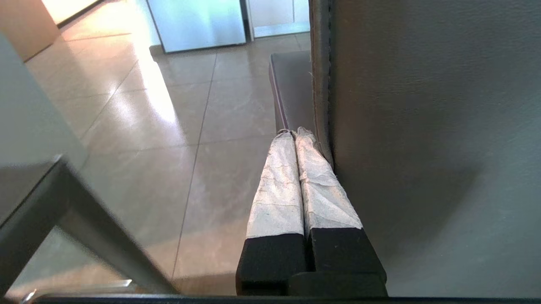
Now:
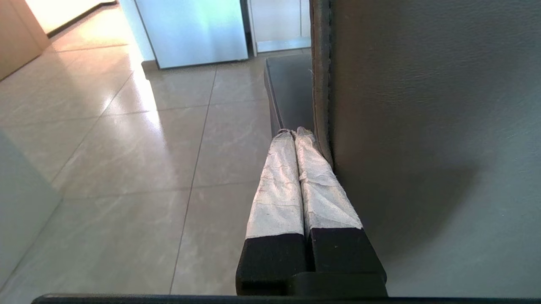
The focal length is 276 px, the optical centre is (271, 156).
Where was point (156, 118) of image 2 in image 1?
[165, 92]
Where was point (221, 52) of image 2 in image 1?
[221, 37]
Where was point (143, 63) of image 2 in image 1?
[150, 47]
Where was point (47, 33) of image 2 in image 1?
[57, 24]
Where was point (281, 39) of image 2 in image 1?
[276, 24]
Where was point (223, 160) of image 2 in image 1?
[225, 123]
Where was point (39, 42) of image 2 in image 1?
[51, 32]
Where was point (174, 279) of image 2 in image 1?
[187, 207]
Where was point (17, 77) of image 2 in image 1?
[35, 63]
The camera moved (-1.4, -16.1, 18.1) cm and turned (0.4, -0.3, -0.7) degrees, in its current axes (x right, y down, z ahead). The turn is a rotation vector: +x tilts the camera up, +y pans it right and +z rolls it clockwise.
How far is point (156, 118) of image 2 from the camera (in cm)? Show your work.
Match in image 1: (165, 92)
Lens distortion: small
Corrected for the turn = (165, 92) rotated by (-0.4, 0.3, 0.7) degrees = (168, 93)
Disparity in y = 93 − 118 = -25 px
Pixels from centre = 93 − 156 = -63 px
Depth = (focal length × move down − pixels from centre × move ahead) ÷ disparity = (276 × (-16.1) − (-63) × 18.1) ÷ (-25) = (-4443.6 − (-1140.3)) ÷ (-25) = -3303.3 ÷ (-25) = 132.1 cm
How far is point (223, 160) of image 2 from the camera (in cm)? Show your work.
Match in image 1: (225, 123)
Lens distortion: small
Corrected for the turn = (225, 123) rotated by (-0.4, 0.3, 0.7) degrees = (227, 124)
Disparity in y = 124 − 160 = -36 px
Pixels from centre = 124 − 156 = -32 px
Depth = (focal length × move down − pixels from centre × move ahead) ÷ disparity = (276 × (-16.1) − (-32) × 18.1) ÷ (-36) = (-4443.6 − (-579.2)) ÷ (-36) = -3864.4 ÷ (-36) = 107.3 cm
